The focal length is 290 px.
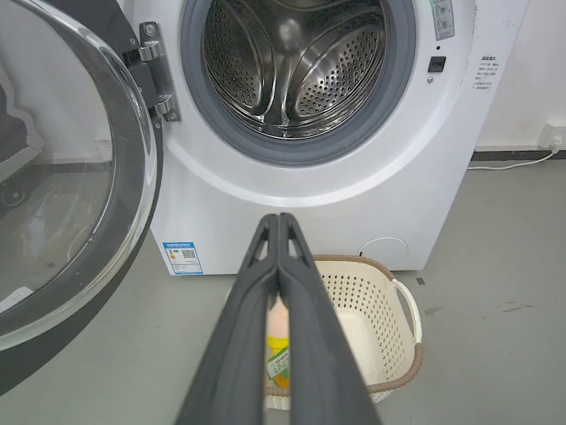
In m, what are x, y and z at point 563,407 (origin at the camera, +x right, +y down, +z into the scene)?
(0.494, 0.345, 0.476)

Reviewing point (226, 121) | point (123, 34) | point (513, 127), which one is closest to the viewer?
point (123, 34)

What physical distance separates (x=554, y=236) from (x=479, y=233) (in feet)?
0.705

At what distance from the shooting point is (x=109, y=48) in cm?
23.5

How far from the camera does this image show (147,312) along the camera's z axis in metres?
0.659

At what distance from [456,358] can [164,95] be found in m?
0.712

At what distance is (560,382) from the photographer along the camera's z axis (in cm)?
50.9

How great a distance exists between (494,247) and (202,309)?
781 mm

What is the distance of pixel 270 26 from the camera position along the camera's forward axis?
0.695 m

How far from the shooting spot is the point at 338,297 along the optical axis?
2.028 feet

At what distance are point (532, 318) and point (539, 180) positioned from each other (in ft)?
2.122

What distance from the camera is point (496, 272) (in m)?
0.708

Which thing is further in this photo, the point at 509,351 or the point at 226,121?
the point at 509,351

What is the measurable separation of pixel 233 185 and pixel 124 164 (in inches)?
8.95

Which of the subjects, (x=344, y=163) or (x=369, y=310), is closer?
(x=344, y=163)

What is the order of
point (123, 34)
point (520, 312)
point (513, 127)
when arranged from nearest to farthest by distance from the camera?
1. point (123, 34)
2. point (520, 312)
3. point (513, 127)

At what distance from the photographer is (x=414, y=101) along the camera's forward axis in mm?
446

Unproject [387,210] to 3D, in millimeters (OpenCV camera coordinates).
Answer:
(202, -4, 563)

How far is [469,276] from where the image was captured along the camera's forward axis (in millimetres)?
704

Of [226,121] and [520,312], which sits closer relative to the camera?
[226,121]

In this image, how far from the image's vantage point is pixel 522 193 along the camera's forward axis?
94.3 cm

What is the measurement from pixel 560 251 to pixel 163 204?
1.008 meters

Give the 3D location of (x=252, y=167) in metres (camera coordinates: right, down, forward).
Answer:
(-0.059, -0.083, 0.525)
